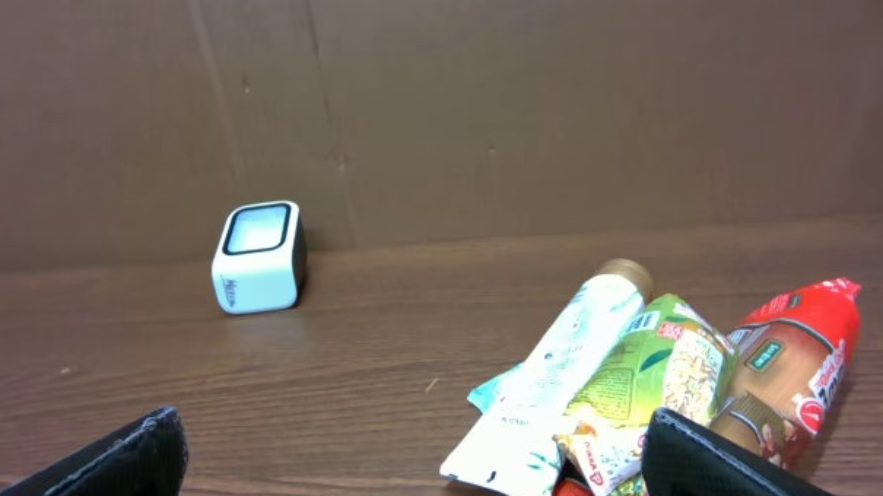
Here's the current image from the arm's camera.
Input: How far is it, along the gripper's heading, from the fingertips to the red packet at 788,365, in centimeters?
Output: 15.8
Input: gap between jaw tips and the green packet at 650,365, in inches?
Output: 8.1
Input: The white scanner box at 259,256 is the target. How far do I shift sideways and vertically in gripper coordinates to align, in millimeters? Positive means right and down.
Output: (-167, +135)
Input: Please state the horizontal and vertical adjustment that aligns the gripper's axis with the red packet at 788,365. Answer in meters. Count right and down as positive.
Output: (+0.223, +0.101)
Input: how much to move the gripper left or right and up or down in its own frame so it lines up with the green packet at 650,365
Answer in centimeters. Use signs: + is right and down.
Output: (+12.7, +8.5)
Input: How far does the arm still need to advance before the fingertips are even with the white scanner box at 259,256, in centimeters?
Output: 39.2
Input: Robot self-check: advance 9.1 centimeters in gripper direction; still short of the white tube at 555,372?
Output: yep
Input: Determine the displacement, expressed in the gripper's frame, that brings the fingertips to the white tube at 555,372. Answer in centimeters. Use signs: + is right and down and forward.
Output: (+9.0, +11.8, +17.3)
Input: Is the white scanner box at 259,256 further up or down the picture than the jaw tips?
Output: up
